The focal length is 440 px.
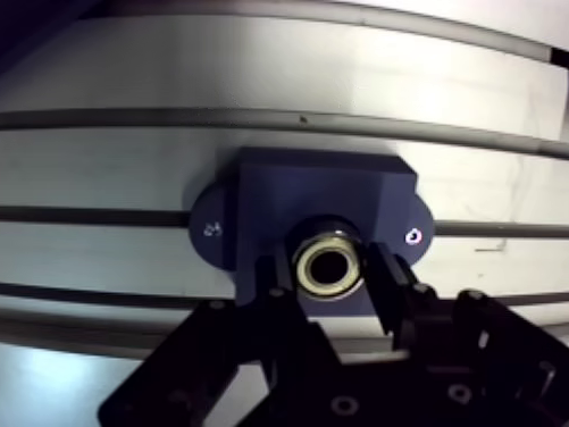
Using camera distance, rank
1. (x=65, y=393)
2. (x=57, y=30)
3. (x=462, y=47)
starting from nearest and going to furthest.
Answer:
1. (x=57, y=30)
2. (x=462, y=47)
3. (x=65, y=393)

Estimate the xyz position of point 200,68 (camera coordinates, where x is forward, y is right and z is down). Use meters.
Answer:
(0.175, -0.035, -0.062)

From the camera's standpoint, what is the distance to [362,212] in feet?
0.60

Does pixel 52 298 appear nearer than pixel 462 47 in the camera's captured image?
No

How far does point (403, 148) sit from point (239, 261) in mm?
93

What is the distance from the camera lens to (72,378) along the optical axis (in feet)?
0.75

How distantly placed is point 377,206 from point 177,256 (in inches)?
3.97

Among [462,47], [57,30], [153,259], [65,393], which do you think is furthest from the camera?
[65,393]

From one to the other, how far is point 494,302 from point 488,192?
0.10 m

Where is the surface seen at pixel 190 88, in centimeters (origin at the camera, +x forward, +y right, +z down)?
(17.9, -4.0, -5.4)

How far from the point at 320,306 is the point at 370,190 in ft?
0.20

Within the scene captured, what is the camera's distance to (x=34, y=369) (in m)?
0.23

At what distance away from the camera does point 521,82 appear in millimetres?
188

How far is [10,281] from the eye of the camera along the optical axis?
8.31 inches

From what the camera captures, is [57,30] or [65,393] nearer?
[57,30]

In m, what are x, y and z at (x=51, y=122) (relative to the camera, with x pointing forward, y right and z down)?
(0.184, -0.110, -0.044)

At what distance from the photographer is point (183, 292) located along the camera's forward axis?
0.22 m

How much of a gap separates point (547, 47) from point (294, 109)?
0.14 metres

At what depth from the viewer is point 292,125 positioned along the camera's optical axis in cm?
19.6

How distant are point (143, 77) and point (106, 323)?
0.14 meters

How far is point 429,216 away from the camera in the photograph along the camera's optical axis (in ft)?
0.68

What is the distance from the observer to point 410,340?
4.61 inches

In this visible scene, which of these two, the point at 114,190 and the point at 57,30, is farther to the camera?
the point at 114,190
